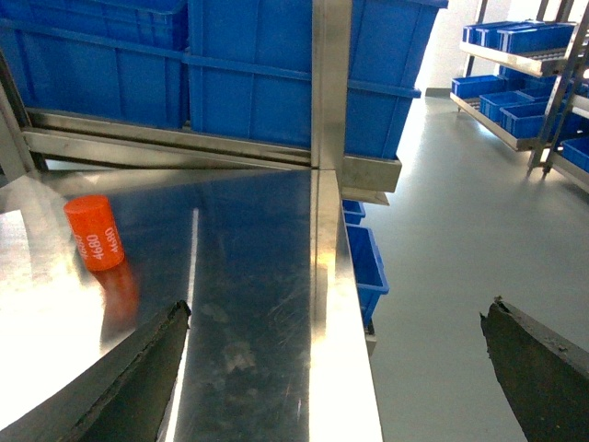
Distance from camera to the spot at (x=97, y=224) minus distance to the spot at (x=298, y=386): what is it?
108 millimeters

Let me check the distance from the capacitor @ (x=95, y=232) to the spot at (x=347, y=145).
542 millimeters

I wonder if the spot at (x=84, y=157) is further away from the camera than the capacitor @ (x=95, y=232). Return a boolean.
true

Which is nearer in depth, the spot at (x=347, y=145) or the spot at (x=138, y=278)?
the spot at (x=138, y=278)

